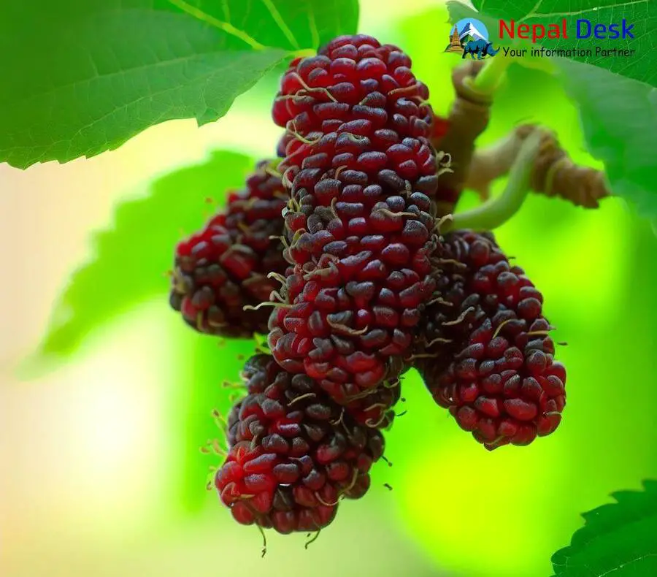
**Give me the difference in range between the spot at (x=571, y=353) and the green stem located at (x=509, y=196), the first being farther. I need it in cm. No need to be exact. Use a full sentence.**
The range offset of the spot at (x=571, y=353) beyond the green stem located at (x=509, y=196) is 4 cm.

**Estimate the camera's range to the mulberry fruit located at (x=353, y=216). I need it in cm. No need to be exact. Use a full sentence.**
The depth of the mulberry fruit located at (x=353, y=216) is 10 cm.

**how much further is the spot at (x=405, y=17) than the spot at (x=526, y=429) from the cam
I need it in cm. No need to be exact. Use a full sentence.**
The range offset of the spot at (x=405, y=17) beyond the spot at (x=526, y=429) is 6 cm.

**Does the mulberry cluster located at (x=357, y=294) fall at a range of less than 5 cm from the camera? Reply YES or NO.**
NO

**What's the camera's distance to the spot at (x=353, y=316)? I need it in cm. No need to be exact. Use a full sentence.**
The range from the camera to the spot at (x=353, y=316) is 10 cm.

**How far is the mulberry cluster located at (x=357, y=294) away from the green stem located at (x=509, y=196)? I need it in cm. No need to be exact. Use a full sentence.**
The segment joining the mulberry cluster located at (x=357, y=294) and the green stem located at (x=509, y=196) has a length of 3 cm.

